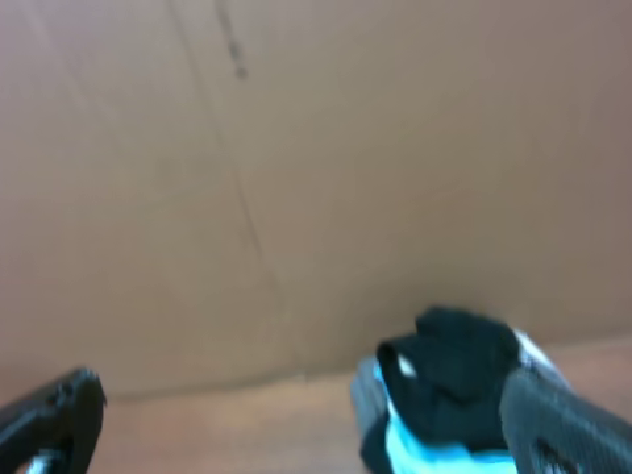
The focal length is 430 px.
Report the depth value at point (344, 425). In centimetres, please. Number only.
70

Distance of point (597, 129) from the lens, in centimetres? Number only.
53

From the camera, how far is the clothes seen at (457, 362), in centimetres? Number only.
55

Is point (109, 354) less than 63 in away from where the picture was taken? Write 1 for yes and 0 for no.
1

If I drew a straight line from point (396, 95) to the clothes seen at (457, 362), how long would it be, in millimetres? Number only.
342

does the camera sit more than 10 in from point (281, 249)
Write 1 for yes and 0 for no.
1

